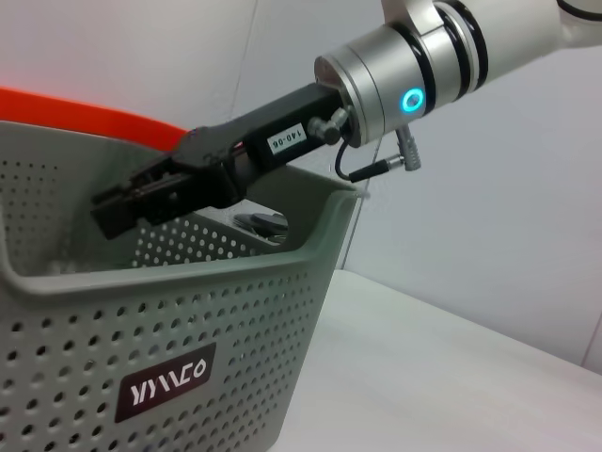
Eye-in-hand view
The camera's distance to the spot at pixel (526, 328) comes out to 87 centimetres.
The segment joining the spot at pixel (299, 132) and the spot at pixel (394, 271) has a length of 63 centimetres.
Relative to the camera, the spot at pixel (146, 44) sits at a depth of 51 centimetres.
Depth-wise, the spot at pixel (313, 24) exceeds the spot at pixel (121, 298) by 48 centimetres.
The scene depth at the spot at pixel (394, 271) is 95 centimetres.
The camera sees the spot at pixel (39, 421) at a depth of 20 centimetres.
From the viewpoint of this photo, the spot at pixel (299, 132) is 36 centimetres away.
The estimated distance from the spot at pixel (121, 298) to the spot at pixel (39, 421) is 5 centimetres.
